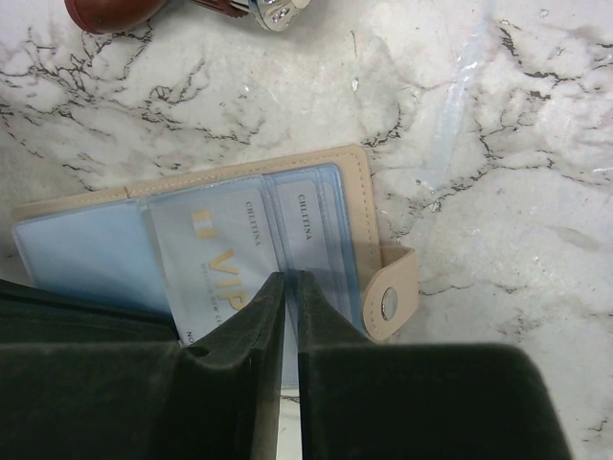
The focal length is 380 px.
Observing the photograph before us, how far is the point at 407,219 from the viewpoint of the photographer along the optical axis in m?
0.147

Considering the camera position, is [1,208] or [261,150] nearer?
[261,150]

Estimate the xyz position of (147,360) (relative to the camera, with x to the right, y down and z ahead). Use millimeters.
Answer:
(-14, 11, 33)

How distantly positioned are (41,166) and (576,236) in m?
0.225

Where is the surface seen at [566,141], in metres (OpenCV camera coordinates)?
(0.091, -0.032, 0.131)

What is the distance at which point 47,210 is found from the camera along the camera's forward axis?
0.566ft

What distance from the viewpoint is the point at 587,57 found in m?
0.123

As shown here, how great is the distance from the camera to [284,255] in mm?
150

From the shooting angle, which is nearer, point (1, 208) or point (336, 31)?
point (336, 31)

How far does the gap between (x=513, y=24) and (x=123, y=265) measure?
0.580 ft

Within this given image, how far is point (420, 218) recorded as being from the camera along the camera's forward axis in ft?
0.480

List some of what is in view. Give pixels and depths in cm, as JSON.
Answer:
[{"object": "whitish credit card", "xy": [205, 254], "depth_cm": 15.5}, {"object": "card holder", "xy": [370, 207], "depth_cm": 14.6}]

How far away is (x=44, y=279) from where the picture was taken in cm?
17.1

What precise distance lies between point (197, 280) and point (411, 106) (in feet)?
0.358

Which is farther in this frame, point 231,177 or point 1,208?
point 1,208

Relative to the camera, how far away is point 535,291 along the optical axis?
14.6 cm

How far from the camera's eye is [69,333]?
5.79 inches

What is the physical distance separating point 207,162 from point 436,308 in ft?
0.366
